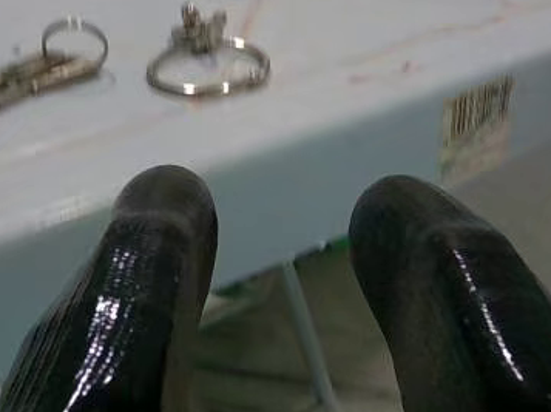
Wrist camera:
- the spot at pixel (380, 97) camera distance (metres): 0.193
- farther of the spot at pixel (201, 142) and the spot at pixel (516, 122): spot at pixel (516, 122)
- the spot at pixel (202, 150) minus the spot at pixel (209, 260) depth (metres): 0.073
